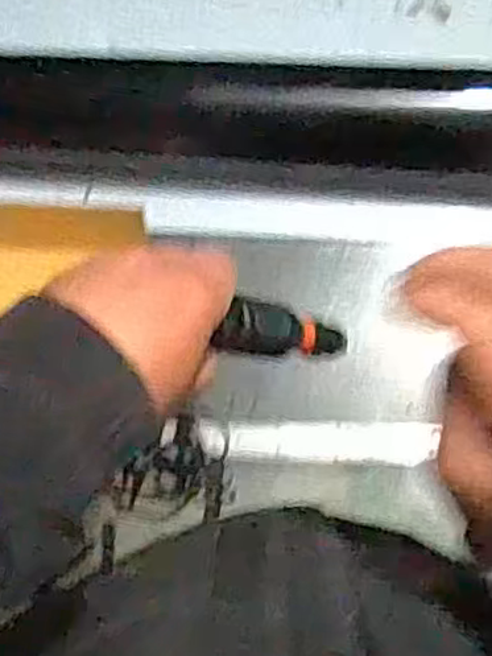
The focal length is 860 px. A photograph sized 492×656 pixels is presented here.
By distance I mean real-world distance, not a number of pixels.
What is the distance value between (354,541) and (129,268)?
0.596 ft

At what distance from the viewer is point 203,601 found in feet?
1.205

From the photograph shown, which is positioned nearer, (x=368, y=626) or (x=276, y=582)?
(x=368, y=626)

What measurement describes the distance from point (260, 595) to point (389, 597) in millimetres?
55

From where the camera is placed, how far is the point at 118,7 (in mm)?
904

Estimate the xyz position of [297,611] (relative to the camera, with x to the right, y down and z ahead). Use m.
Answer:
(0.021, 0.117, 0.356)

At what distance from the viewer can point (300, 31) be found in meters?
0.881

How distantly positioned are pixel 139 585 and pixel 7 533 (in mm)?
85

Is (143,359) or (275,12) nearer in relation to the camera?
(143,359)

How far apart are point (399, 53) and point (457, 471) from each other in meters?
0.654

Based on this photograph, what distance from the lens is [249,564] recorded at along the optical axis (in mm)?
403

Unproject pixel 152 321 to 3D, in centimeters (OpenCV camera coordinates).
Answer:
(-3.8, -0.3, 35.1)

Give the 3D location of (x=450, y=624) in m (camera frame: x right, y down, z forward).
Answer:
(0.084, 0.122, 0.354)

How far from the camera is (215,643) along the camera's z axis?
1.105 feet

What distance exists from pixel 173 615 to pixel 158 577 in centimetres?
3.4

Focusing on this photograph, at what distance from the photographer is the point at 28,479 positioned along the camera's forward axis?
0.317 metres

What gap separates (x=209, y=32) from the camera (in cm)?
89.3

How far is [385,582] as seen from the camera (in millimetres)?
381

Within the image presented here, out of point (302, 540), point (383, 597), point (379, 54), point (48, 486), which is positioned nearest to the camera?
point (48, 486)

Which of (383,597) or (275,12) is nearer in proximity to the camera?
(383,597)

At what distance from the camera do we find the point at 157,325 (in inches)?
13.82

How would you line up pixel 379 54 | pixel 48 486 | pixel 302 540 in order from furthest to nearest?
pixel 379 54 → pixel 302 540 → pixel 48 486

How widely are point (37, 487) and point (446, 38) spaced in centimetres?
70.3
